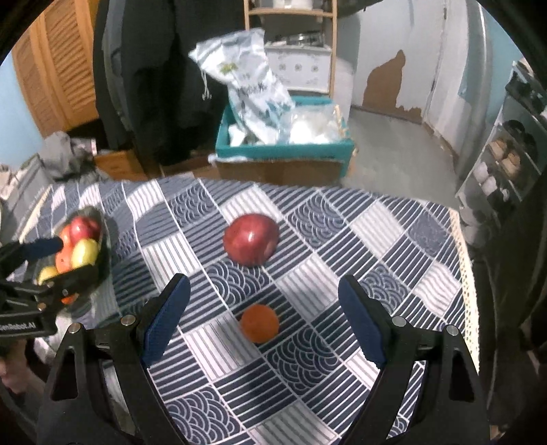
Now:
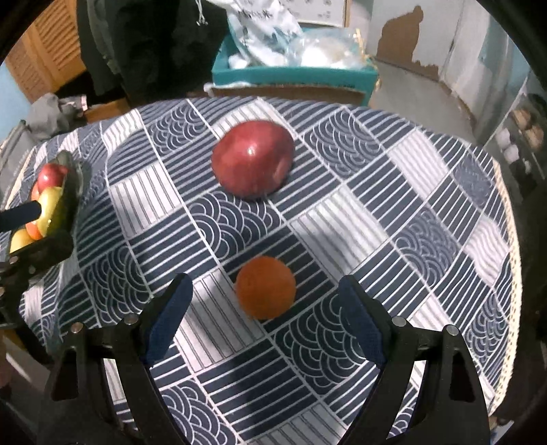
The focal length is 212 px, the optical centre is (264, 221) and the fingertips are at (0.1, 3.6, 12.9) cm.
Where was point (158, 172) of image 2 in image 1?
[180, 241]
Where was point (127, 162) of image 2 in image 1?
[153, 229]
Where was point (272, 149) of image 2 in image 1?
[264, 236]
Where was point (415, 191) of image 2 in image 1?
[371, 252]
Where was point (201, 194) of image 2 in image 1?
[214, 261]
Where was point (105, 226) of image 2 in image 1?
[140, 278]
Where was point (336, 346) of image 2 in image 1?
[308, 362]
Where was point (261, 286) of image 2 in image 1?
[257, 322]
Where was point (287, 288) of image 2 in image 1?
[274, 324]
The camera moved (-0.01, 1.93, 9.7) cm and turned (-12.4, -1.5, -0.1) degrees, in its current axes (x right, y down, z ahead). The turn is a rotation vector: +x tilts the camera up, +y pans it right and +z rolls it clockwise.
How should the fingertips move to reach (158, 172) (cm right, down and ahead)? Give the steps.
Same point in image 1: (180, 241)
Lens distortion: too large to triangulate
Estimated depth ≈ 21.9 cm
Right of the camera ≈ -12.4 cm
Down from the camera ≈ -5.7 cm
From the fingertips = (right, down, depth) - fingertips = (-12.4, -5.7, 21.9) - (0.1, 3.6, 12.9) = (-12.5, -9.3, 9.0) cm
Is that point where the fingertips would close? no
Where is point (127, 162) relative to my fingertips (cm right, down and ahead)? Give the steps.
Same point in image 1: (153, 229)
Lens distortion: too large to triangulate
Estimated depth ≈ 22.0 cm
Right of the camera ≈ -17.5 cm
Down from the camera ≈ -7.5 cm
From the fingertips = (right, down, depth) - fingertips = (-17.5, -7.5, 22.0) - (0.1, 3.6, 12.9) = (-17.6, -11.1, 9.1) cm
Is that point where the fingertips would close? no
